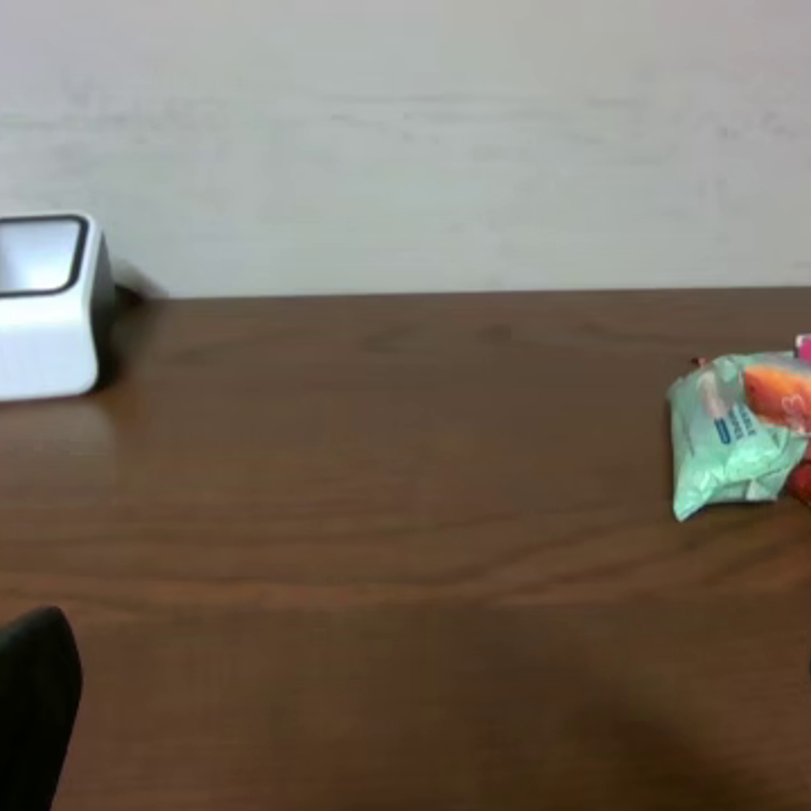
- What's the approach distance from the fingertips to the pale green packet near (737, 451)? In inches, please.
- The pale green packet near (737, 451): 10.1 inches.
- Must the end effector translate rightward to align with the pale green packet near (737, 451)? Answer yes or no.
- Yes.
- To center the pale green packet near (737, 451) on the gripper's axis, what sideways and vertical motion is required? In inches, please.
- It's 6.0 inches right and 4.1 inches down in the gripper's frame.
